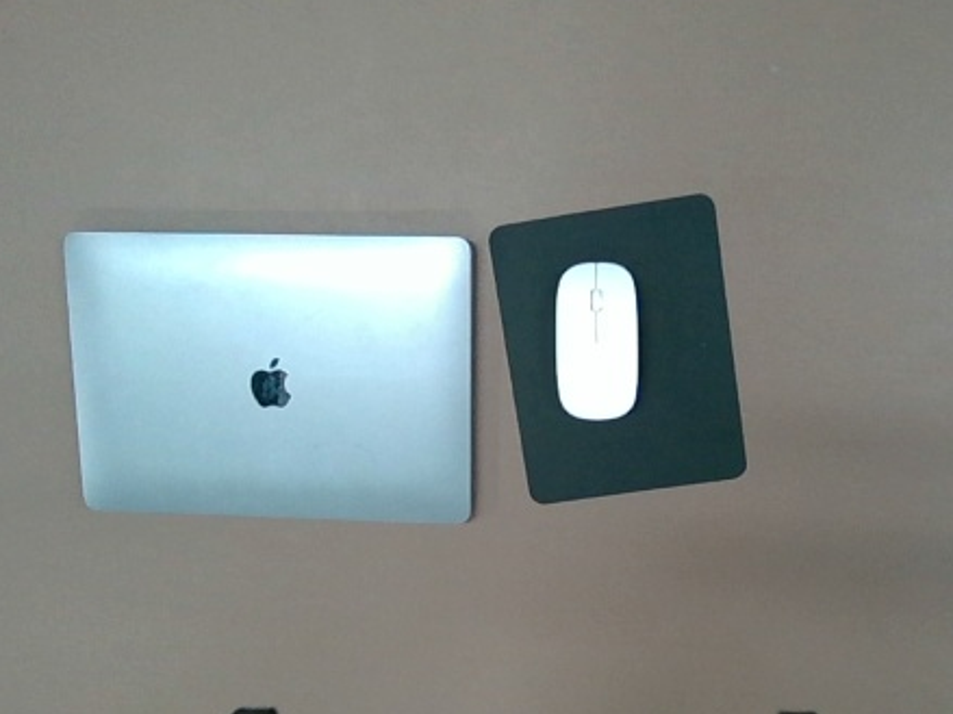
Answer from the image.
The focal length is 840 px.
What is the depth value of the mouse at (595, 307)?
0.597m.
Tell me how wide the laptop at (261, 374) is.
0.211m.
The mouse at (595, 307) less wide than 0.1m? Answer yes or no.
Yes.
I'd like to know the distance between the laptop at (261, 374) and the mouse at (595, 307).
0.255m.
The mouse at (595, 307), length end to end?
0.113m.
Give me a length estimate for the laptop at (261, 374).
0.304m.
